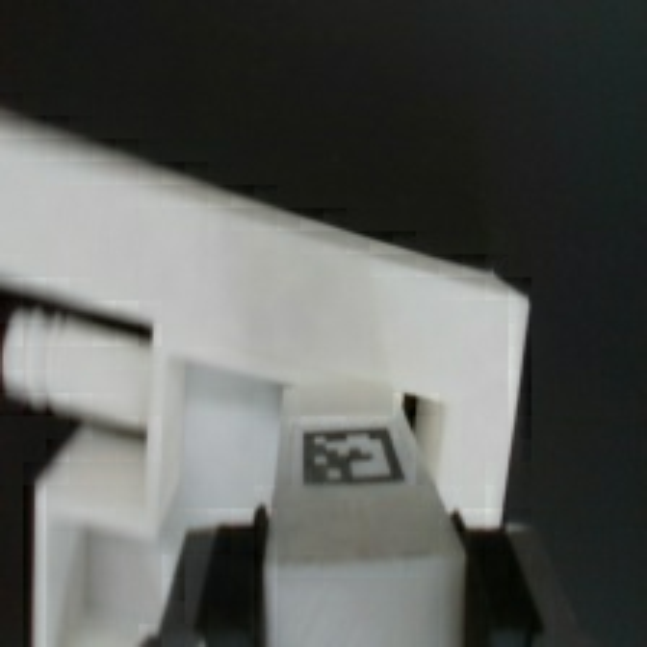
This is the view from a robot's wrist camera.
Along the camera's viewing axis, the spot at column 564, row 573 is 6.6 inches out.
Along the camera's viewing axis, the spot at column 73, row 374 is 5.8 inches out.
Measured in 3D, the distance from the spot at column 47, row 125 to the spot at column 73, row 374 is 1.8 inches.
